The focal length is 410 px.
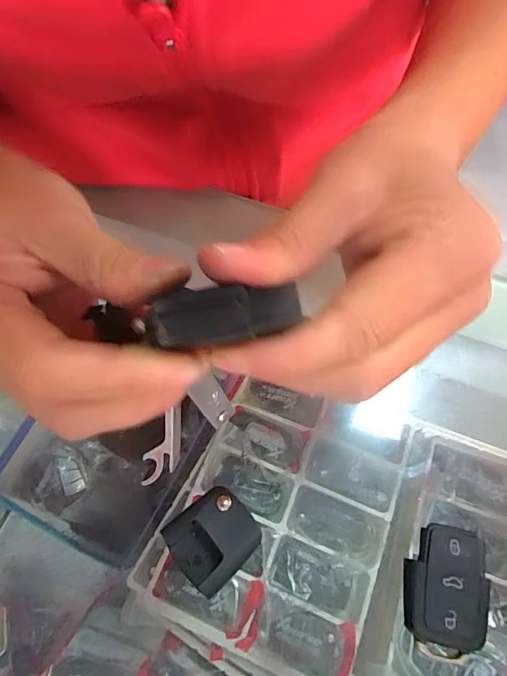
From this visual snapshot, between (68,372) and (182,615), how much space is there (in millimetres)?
318

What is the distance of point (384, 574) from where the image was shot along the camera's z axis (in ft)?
1.127

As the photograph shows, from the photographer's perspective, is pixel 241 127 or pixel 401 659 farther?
pixel 401 659

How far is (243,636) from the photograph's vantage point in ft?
1.080

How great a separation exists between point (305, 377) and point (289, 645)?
1.044ft

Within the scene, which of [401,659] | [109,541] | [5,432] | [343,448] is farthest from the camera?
[5,432]

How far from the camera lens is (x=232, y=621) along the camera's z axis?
1.102 feet

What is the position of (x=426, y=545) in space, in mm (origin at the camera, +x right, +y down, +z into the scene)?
(73, 88, 175)

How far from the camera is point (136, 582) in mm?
359

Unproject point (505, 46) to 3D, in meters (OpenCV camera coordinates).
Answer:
(0.098, -0.113, 0.161)

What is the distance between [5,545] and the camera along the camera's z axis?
0.424 m

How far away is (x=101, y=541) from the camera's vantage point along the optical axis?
0.427 m

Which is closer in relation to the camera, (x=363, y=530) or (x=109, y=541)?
(x=363, y=530)

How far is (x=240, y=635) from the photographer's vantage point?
33.0 cm

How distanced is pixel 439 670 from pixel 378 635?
0.045m

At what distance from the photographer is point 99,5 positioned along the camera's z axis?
0.126m

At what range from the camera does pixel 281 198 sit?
28.9 centimetres

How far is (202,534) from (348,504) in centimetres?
22.3

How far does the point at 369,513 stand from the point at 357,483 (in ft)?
0.087

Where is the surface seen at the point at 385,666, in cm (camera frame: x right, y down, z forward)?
(9.6, 24.0, 30.3)

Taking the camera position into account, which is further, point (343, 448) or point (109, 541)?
point (109, 541)

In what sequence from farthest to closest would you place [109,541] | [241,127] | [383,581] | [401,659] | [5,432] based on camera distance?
[5,432]
[109,541]
[383,581]
[401,659]
[241,127]

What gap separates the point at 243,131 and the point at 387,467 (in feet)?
1.002
